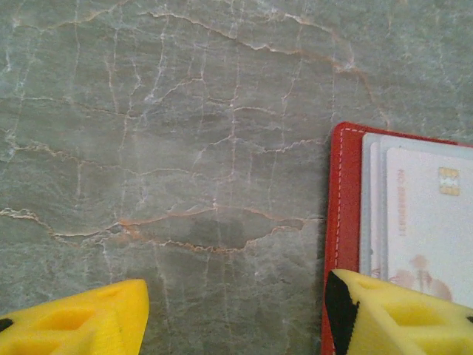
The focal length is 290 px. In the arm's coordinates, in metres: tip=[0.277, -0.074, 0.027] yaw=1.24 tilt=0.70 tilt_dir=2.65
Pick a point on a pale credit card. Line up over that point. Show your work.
Pale credit card: at (429, 185)
Where the gripper would land: (230, 279)
Error right in the picture ≈ 0.082 m
Error up in the picture ≈ 0.036 m
Picture right, in the arm's axes = (cos(yaw), sin(yaw)) = (cos(1.24), sin(1.24)) = (0.325, 0.946)
Picture up, in the arm's axes = (-sin(yaw), cos(yaw)) = (-0.946, 0.325)
Move = error right × picture right + error up × picture up = 0.082 × (0.325, 0.946) + 0.036 × (-0.946, 0.325) = (-0.007, 0.089) m
Target = tip + move = (0.277, -0.074) + (-0.007, 0.089) = (0.270, 0.015) m
Length of the move = √((-0.007)² + 0.089²) = 0.089 m
Lined up before moving (within 0.02 m)? 0.089 ≥ 0.02, so no
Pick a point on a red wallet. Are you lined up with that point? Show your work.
Red wallet: at (342, 240)
Where the gripper would land: (230, 279)
Error right in the picture ≈ 0.044 m
Error up in the picture ≈ 0.015 m
Picture right, in the arm's axes = (cos(yaw), sin(yaw)) = (cos(1.24), sin(1.24)) = (0.325, 0.946)
Picture up, in the arm's axes = (-sin(yaw), cos(yaw)) = (-0.946, 0.325)
Move = error right × picture right + error up × picture up = 0.044 × (0.325, 0.946) + 0.015 × (-0.946, 0.325) = (0.000, 0.046) m
Target = tip + move = (0.277, -0.074) + (0.000, 0.046) = (0.277, -0.028) m
Length of the move = √(0.000² + 0.046²) = 0.046 m
Lined up (within 0.02 m)? 0.046 ≥ 0.02, so no
